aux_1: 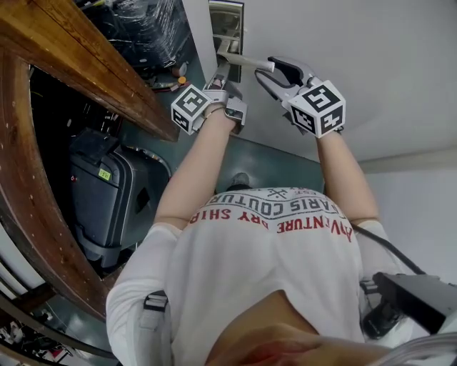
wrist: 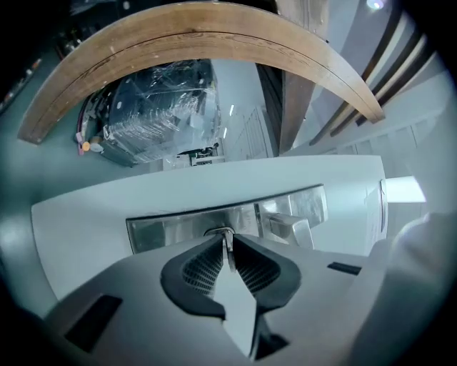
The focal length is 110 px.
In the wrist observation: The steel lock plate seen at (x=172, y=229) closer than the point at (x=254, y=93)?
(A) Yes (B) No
(A) Yes
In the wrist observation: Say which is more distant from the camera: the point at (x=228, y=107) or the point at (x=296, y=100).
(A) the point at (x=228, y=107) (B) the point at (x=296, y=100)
(A) the point at (x=228, y=107)
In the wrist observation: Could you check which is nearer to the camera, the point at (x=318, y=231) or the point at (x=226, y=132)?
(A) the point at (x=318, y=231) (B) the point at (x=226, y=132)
(A) the point at (x=318, y=231)
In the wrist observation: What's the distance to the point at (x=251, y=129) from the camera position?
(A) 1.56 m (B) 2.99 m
(B) 2.99 m
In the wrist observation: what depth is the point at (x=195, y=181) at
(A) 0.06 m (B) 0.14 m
(B) 0.14 m
